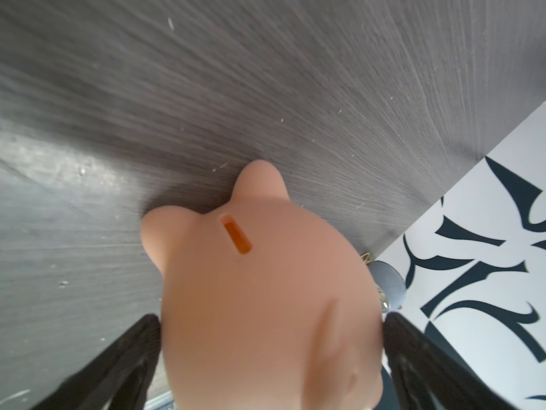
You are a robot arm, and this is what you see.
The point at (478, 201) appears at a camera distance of 52.6 centimeters.
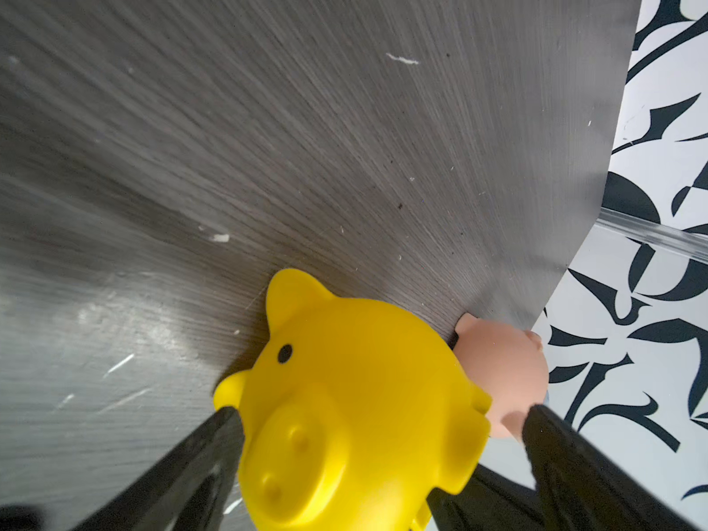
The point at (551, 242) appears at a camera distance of 47.7 centimeters.
